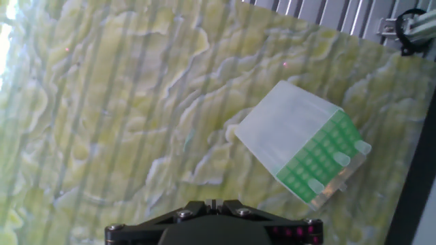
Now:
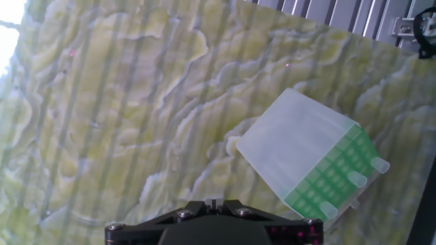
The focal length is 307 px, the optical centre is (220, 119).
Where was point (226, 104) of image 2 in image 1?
[226, 95]
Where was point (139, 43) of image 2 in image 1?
[146, 39]
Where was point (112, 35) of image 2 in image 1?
[122, 31]
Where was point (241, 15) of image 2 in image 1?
[240, 14]
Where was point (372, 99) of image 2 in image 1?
[359, 91]
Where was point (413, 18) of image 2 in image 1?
[395, 19]
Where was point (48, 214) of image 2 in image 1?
[61, 194]
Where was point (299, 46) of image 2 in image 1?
[292, 43]
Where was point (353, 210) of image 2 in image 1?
[342, 193]
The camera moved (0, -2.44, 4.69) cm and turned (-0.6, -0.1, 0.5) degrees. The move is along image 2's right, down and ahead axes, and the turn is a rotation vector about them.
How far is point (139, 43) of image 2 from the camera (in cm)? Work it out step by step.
In image 1: (146, 39)
Lens distortion: small
With the camera's turn undone = (146, 39) rotated by (0.6, 0.1, -0.5) degrees = (146, 36)
Disparity in x = 146 − 139 = 7 px, too small to triangulate
Depth by eye ≈ 49.0 cm
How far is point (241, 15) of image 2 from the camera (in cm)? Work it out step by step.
In image 1: (240, 14)
Lens distortion: small
With the camera's turn undone = (240, 14) rotated by (0.6, 0.1, -0.5) degrees = (240, 10)
Disparity in y = 10 − 15 = -5 px, too small to triangulate
Depth by eye ≈ 49.0 cm
